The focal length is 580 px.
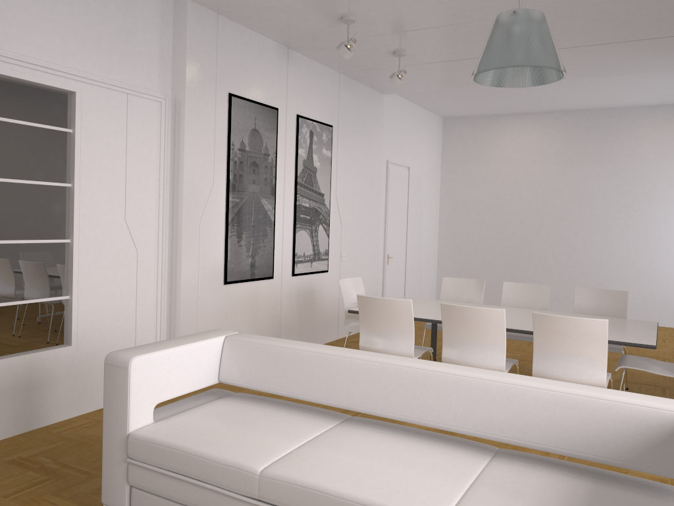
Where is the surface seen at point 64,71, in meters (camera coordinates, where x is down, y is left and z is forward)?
(-1.18, 1.90, 4.07)

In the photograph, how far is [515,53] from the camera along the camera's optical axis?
2737 millimetres

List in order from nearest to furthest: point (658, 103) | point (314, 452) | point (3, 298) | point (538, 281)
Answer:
1. point (314, 452)
2. point (3, 298)
3. point (658, 103)
4. point (538, 281)

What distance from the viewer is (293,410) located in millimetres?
3013

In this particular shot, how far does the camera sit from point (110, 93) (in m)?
4.46

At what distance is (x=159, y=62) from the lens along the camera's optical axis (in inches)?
192

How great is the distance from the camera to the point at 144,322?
485 cm

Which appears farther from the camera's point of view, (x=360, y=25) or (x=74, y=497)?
(x=360, y=25)

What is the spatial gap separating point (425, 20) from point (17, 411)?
4.48m

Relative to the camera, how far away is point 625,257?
9.49 metres

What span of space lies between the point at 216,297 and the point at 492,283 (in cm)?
649

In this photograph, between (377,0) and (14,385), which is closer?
(14,385)

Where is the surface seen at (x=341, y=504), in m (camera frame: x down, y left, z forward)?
(0.95, -0.02, 2.11)

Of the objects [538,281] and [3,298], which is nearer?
[3,298]

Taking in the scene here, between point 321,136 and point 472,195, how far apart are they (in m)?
4.72

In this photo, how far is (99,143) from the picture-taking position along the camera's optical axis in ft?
14.4

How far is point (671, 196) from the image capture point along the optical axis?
9.16 meters

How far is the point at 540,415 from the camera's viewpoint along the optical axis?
2384 mm

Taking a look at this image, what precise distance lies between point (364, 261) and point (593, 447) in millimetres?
5789

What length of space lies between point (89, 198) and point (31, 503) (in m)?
2.15

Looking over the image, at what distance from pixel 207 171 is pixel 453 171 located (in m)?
6.62

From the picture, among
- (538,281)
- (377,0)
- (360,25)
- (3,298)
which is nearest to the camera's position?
(3,298)

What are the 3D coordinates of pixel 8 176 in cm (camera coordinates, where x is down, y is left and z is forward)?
(-42, 216, 384)
